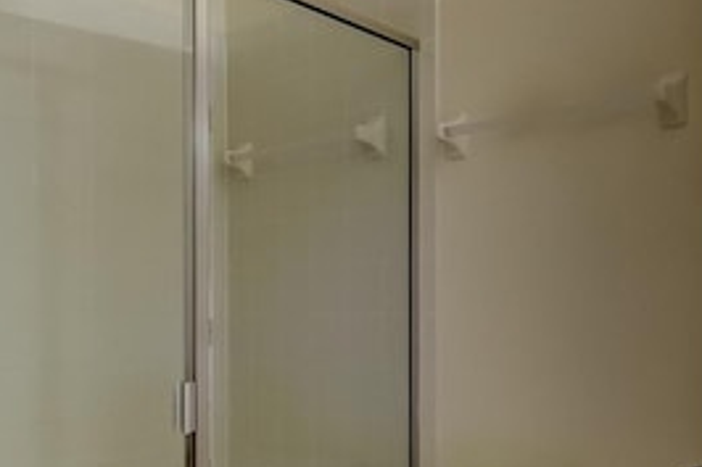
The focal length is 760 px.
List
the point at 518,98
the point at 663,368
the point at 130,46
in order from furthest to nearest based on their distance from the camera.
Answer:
the point at 130,46
the point at 518,98
the point at 663,368

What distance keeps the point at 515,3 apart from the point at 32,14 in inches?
48.0

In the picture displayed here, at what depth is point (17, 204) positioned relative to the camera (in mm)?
2134

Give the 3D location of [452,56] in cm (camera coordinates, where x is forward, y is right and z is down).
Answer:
(206, 28, -46)

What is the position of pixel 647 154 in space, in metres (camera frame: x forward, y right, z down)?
(1.64, 0.67, -0.18)

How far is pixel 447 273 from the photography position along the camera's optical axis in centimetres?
203

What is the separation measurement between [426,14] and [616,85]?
635 millimetres

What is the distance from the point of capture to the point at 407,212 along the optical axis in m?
2.14

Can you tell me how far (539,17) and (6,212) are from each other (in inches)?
54.8

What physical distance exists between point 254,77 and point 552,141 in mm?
817

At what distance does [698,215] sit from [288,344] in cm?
116

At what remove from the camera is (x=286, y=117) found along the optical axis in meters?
2.24

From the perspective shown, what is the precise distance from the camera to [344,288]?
217cm

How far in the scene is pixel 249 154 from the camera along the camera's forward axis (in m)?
2.20

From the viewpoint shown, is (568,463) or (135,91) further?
(135,91)

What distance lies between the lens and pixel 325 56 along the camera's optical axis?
2.20 m

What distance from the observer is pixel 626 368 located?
163cm

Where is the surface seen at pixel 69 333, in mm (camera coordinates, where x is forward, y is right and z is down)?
(2117, -679, 263)

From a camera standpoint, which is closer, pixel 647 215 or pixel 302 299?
pixel 647 215

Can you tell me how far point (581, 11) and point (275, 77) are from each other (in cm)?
84

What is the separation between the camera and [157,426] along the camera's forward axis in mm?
1986

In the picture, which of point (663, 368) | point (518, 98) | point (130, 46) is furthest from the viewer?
point (130, 46)

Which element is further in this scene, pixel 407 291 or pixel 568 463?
pixel 407 291
